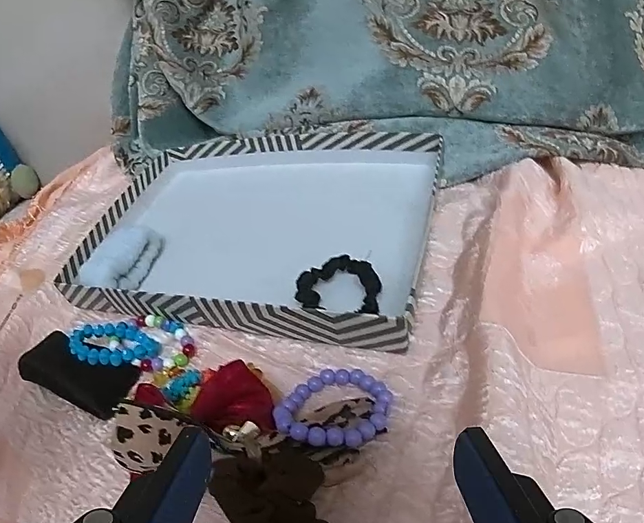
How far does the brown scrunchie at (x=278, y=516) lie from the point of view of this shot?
162 mm

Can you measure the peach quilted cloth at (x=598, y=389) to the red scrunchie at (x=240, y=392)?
211 mm

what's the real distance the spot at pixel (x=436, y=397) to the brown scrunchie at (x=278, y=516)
112 mm

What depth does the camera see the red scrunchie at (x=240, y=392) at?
222 mm

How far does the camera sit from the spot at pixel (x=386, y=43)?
421 mm

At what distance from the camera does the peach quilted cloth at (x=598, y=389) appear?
206 mm

